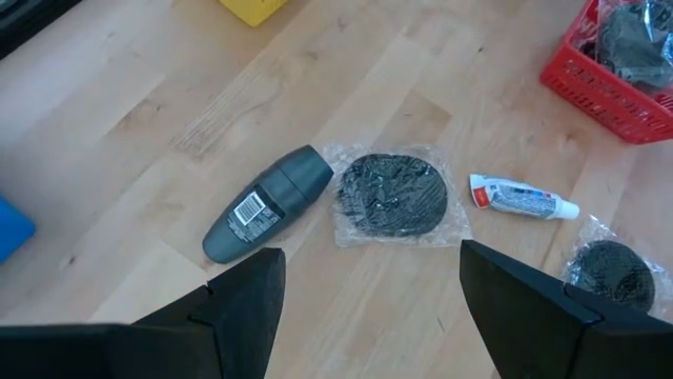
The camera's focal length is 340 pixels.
> If you trim the photo inward from its right edge, which gets cut off first, the grey bottle at (268, 200) or the wrapped dark disc at (391, 195)?
The wrapped dark disc
> Going to the white tube at (523, 198) after the grey bottle at (268, 200), would the gripper head left or right?
Right
> Seen from the camera, does reaching the wrapped dark disc at (391, 195) from its left put the hand between the white tube at (523, 198) and the wrapped dark disc at (391, 195)?
No
